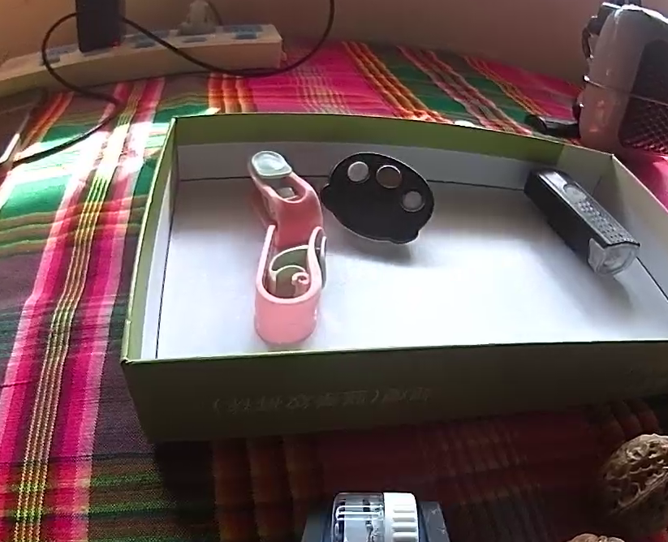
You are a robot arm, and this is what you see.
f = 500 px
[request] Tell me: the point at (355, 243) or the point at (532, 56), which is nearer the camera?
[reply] the point at (355, 243)
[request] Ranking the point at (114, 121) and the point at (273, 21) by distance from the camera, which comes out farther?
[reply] the point at (273, 21)
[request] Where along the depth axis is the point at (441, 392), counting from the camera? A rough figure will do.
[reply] 14 cm
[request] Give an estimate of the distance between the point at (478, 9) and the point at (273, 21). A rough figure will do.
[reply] 23 cm
